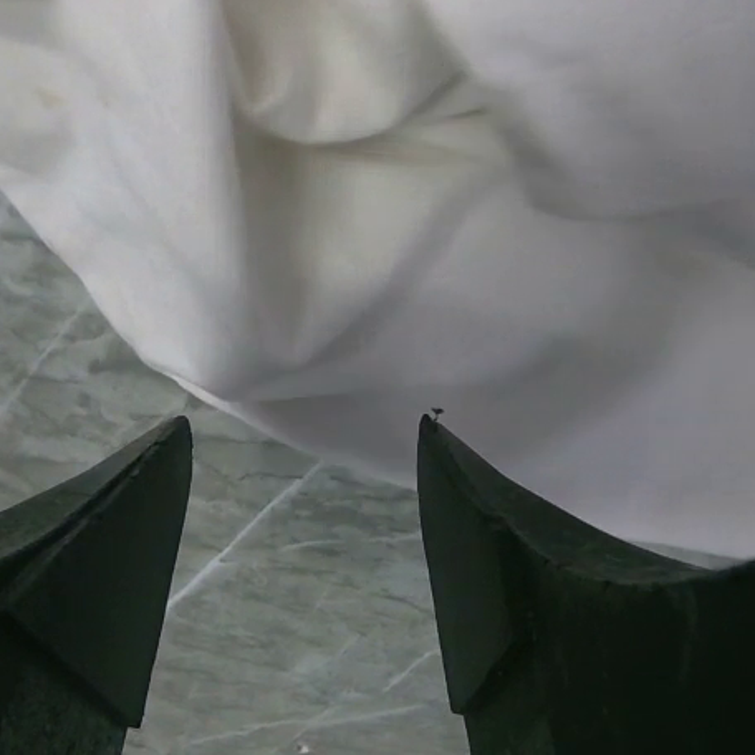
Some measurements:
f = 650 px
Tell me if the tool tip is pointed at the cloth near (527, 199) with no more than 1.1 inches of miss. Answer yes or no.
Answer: no
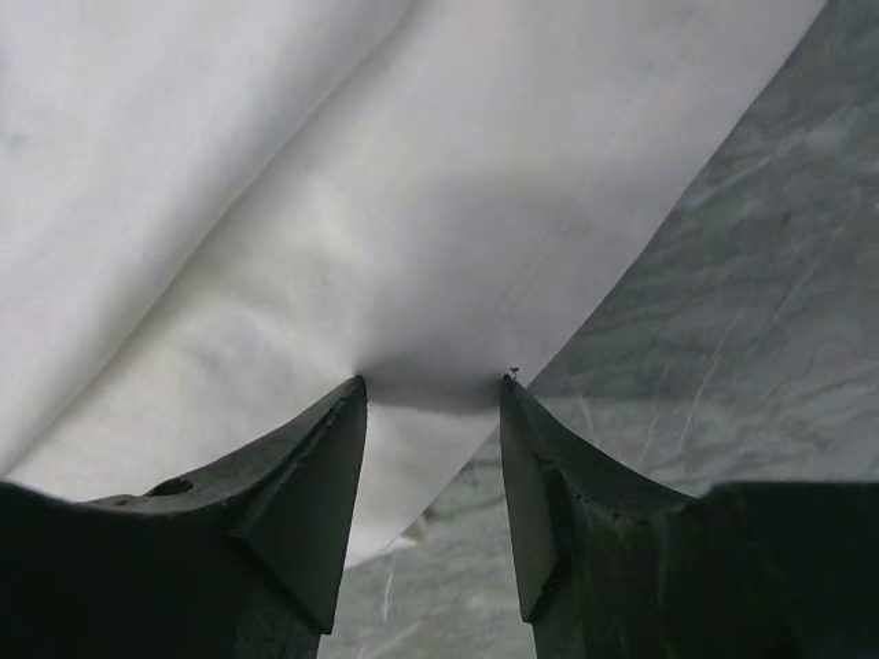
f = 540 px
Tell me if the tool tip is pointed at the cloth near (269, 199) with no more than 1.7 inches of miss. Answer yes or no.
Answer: no
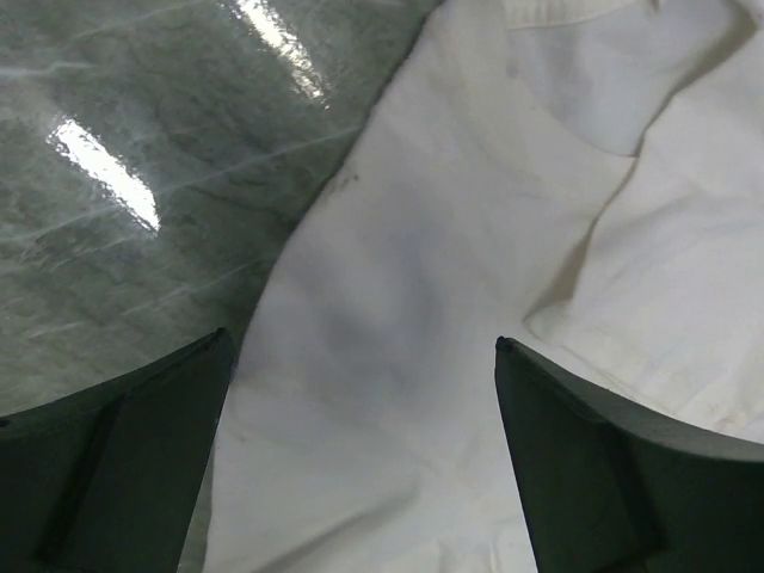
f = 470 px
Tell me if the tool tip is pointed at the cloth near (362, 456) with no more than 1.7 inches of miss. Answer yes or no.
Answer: no
